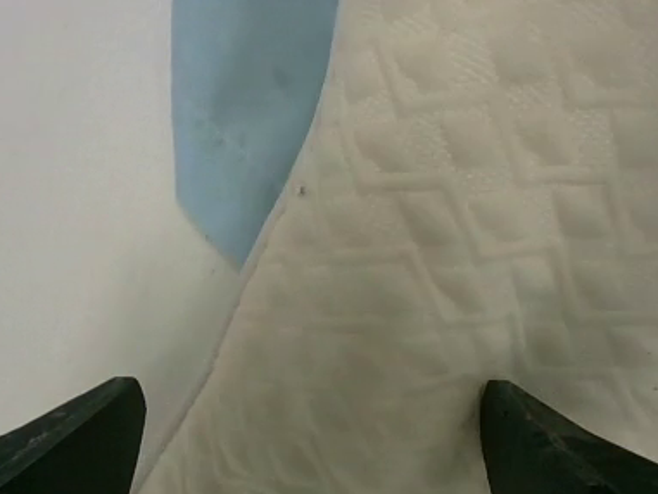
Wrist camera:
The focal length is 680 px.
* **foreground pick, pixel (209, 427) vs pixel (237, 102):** pixel (209, 427)
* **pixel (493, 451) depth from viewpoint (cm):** 13
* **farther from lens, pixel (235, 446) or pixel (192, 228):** pixel (192, 228)
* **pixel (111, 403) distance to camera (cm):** 13
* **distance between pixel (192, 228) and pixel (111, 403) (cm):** 9
